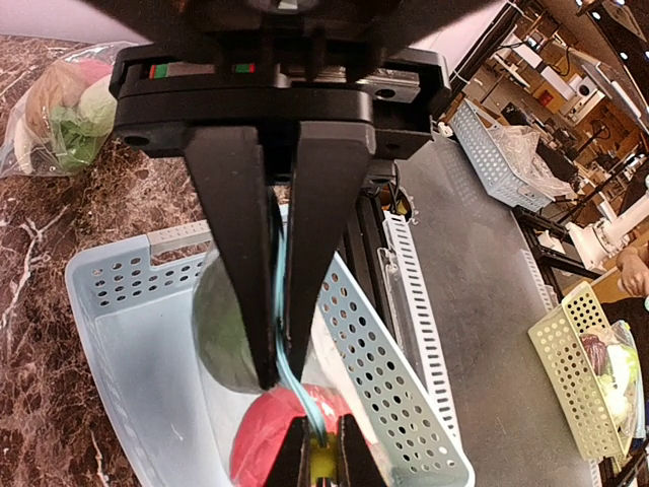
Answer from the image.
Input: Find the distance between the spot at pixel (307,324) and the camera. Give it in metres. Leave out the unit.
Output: 0.097
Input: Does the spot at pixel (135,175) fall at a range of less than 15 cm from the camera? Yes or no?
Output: No
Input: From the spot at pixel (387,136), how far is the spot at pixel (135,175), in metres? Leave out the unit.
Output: 0.331
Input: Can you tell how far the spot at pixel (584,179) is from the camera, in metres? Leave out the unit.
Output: 3.445
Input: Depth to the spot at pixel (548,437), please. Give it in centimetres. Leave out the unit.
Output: 38.7
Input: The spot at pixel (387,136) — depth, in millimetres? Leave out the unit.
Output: 111
